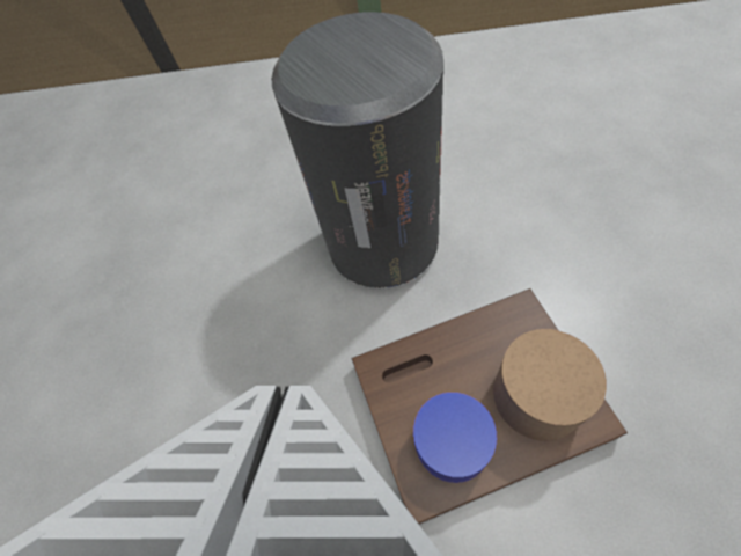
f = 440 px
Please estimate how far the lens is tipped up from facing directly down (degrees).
32
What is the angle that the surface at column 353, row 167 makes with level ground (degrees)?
90
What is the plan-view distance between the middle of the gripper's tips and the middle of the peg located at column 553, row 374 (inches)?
4
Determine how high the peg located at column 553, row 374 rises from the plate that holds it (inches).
1
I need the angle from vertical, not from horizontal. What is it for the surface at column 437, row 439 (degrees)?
90
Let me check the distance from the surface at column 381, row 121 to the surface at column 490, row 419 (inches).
5
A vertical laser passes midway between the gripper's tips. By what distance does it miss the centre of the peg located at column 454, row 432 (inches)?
2
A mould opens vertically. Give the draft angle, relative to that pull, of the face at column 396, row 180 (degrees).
0
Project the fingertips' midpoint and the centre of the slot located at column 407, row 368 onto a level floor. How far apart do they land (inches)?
2
